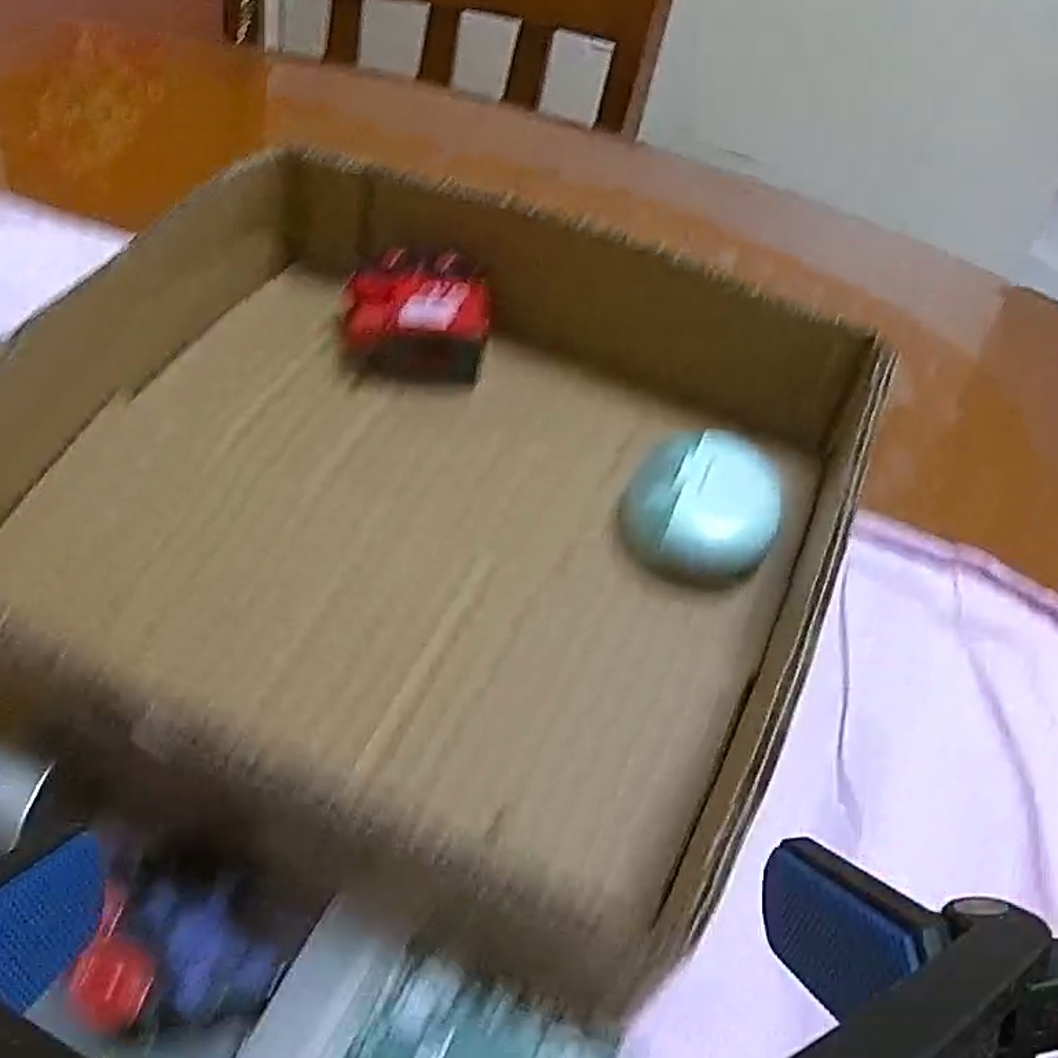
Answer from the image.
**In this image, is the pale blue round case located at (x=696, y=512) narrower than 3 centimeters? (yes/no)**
no

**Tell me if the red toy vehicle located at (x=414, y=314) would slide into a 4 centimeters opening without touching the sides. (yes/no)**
no

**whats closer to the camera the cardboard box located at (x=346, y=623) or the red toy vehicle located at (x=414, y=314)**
the cardboard box

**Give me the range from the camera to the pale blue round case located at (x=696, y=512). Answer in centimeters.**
31.7 centimeters

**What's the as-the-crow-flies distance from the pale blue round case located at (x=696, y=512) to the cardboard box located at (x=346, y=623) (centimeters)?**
11.5 centimeters

